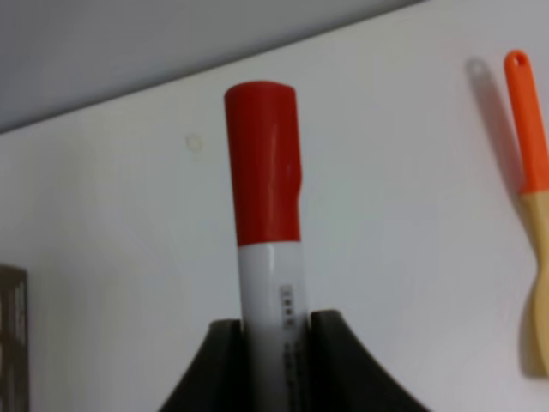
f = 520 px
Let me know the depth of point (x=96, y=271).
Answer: ~24.2 centimeters.
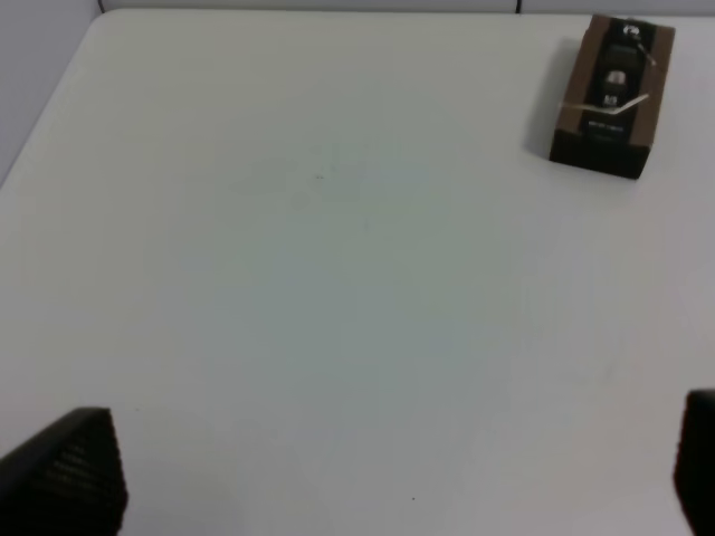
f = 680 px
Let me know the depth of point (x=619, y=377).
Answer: ~39.9 centimeters.
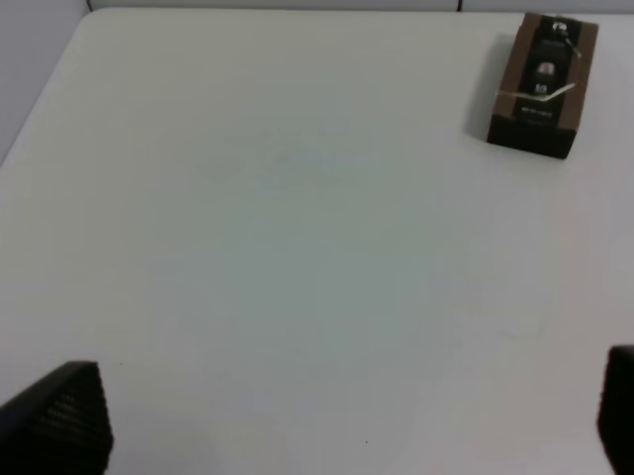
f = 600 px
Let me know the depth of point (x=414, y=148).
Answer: ~50.1 centimeters.
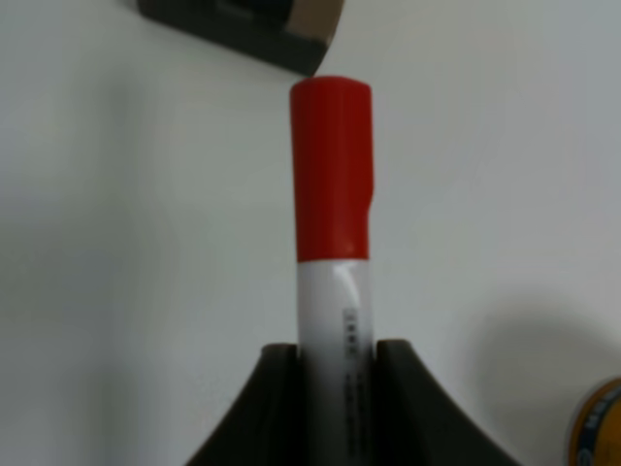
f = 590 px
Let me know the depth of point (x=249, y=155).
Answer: ~22.3 centimeters.
